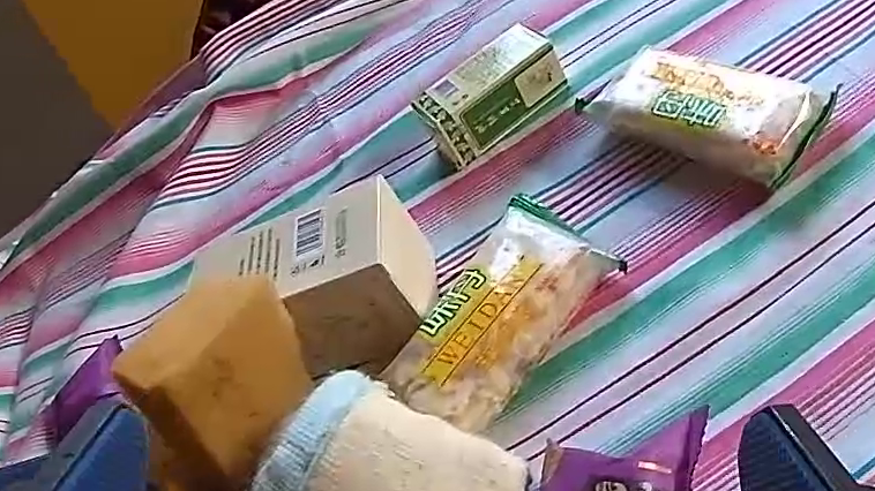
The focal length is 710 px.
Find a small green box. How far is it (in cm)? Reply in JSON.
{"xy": [513, 81], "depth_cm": 32.7}
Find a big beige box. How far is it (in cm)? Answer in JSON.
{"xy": [352, 267], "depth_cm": 25.2}
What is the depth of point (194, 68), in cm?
49.8
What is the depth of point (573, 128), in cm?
32.4
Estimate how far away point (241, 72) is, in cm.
44.5
